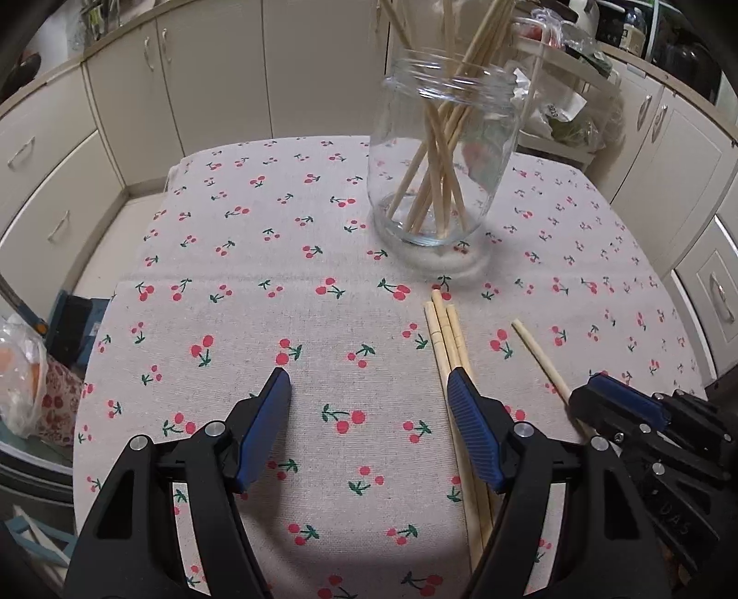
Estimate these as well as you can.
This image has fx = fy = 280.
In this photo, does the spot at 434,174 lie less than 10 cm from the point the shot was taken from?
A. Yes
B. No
B
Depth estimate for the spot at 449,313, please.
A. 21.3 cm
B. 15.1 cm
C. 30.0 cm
B
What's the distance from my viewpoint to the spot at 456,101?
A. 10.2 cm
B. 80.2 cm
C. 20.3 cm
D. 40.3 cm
A
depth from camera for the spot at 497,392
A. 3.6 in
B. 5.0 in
B
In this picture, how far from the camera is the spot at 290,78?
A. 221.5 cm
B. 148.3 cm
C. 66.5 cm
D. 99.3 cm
C
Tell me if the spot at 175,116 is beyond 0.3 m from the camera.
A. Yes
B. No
A
